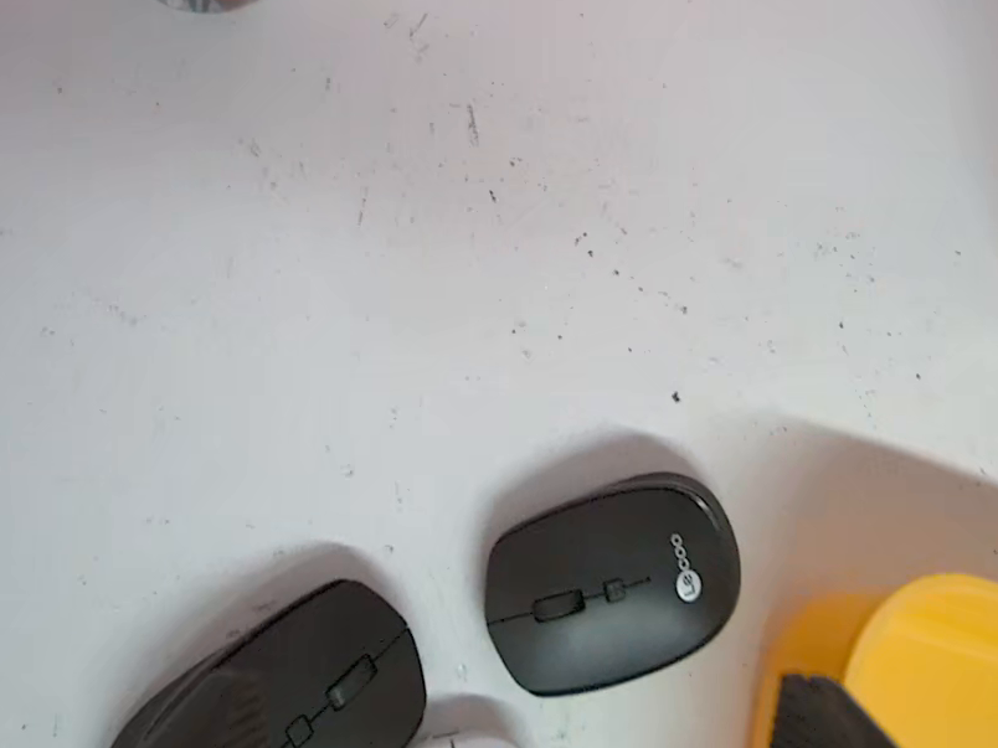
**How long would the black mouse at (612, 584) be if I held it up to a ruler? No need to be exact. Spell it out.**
Ninety-one millimetres

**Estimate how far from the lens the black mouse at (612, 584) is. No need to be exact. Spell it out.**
Two hundred eighty-two millimetres

